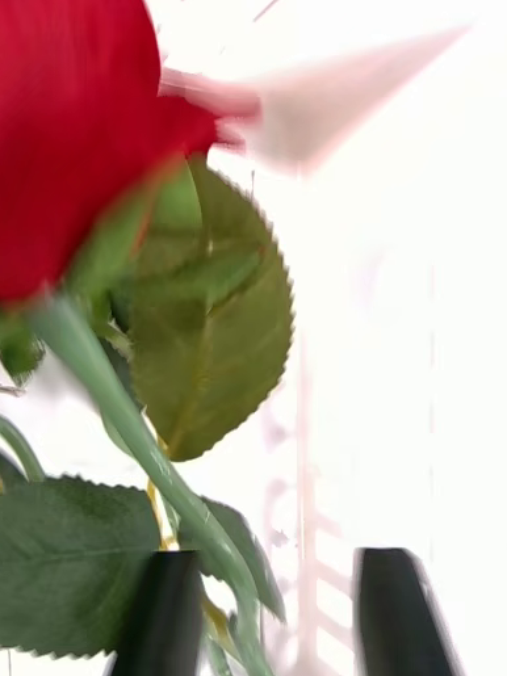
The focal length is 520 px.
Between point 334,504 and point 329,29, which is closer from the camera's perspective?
point 329,29

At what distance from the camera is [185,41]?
0.168 meters

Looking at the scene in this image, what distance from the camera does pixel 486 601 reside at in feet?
0.643

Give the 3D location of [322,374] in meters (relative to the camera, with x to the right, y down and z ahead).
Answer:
(0.032, 0.017, 0.239)

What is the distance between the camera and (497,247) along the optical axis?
176 millimetres

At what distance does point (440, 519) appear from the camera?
0.675ft

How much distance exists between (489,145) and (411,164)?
0.031 meters

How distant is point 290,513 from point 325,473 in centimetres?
2.7

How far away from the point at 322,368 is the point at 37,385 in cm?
12.0

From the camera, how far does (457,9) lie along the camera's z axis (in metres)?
0.158

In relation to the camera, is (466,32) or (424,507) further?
(424,507)

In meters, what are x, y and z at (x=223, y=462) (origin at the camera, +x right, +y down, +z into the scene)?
(-0.013, 0.055, 0.232)

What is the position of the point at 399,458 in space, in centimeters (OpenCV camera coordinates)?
(6.1, 5.0, 21.6)

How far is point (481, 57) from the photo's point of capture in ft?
0.548

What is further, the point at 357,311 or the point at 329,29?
the point at 357,311

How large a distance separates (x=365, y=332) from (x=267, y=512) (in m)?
0.096

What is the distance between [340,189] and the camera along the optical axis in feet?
0.727

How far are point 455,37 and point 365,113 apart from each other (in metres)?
0.045

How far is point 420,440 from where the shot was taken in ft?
0.685

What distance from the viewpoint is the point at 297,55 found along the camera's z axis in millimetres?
180

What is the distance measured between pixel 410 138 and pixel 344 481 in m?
0.149
